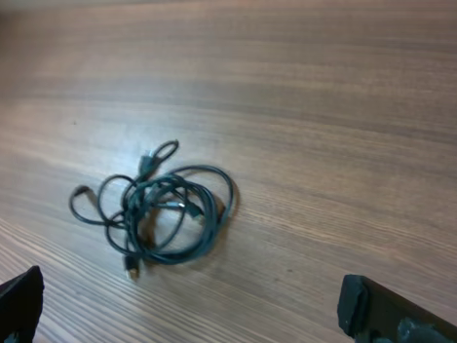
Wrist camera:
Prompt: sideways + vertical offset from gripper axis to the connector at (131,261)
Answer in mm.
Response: left: 89, then down: 212

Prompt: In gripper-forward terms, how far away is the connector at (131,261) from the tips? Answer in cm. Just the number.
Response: 26.6

